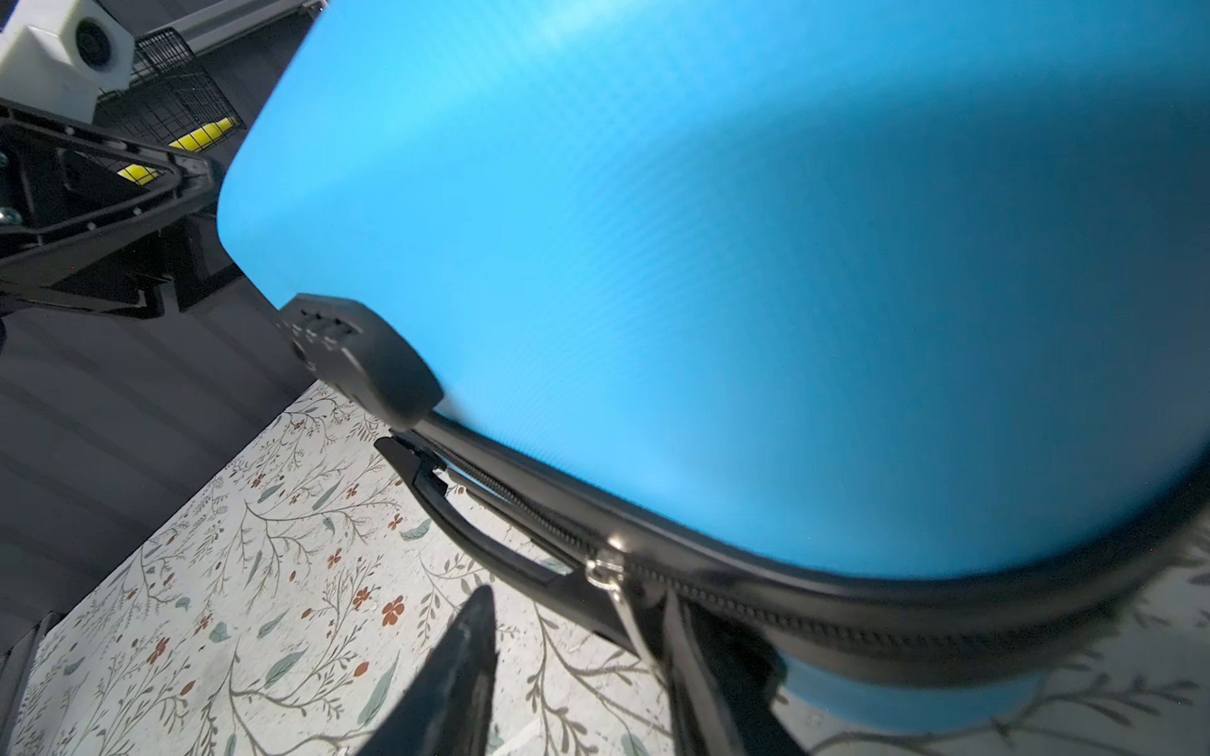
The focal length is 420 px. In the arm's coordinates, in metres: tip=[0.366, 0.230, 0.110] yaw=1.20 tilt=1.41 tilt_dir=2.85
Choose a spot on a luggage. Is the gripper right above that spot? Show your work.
Luggage: pixel (779, 271)
Where the gripper would land: (699, 740)
Offset right in the image ≈ 0.052 m
Offset up in the image ≈ -0.006 m, ignoring height (the point only appears above the landing spot because of the viewpoint)
Image right, in the arm's axes = (cos(yaw), sin(yaw)) = (cos(1.20), sin(1.20)) = (0.362, 0.932)
Image up, in the arm's axes = (-sin(yaw), cos(yaw)) = (-0.932, 0.362)
Move = offset right × image right + offset up × image up = 0.052 × (0.362, 0.932) + (-0.006) × (-0.932, 0.362) = (0.024, 0.046) m
New position = tip + move = (0.366, 0.230) + (0.024, 0.046) = (0.390, 0.276) m
Distance to move = √(0.024² + 0.046²) = 0.052 m
Lined up (within 0.02 m)? 0.052 ≥ 0.02, so no
